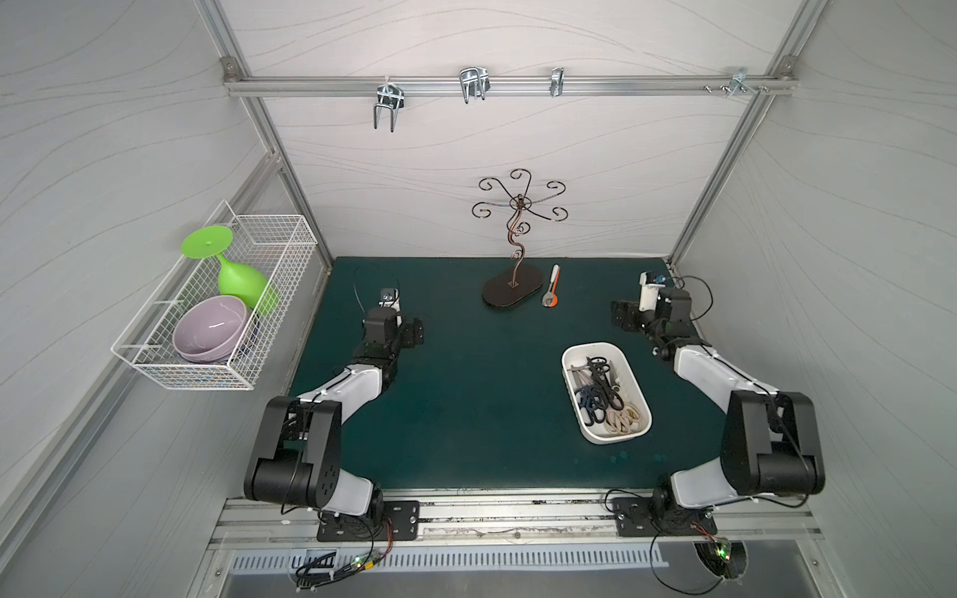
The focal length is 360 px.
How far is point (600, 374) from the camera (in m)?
0.948
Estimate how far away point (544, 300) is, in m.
1.141
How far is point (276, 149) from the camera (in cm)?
92.8
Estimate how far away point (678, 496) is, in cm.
64.5
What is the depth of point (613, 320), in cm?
87.2
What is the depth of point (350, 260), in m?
1.233
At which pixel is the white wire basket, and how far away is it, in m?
(273, 247), 0.822 m
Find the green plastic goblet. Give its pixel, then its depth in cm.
(237, 279), 64.6 cm
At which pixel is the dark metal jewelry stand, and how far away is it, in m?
(519, 205), 0.923 m
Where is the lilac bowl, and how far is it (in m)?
(217, 322), 0.645 m
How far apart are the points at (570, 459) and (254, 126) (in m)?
1.090
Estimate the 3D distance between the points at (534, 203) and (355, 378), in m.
0.599
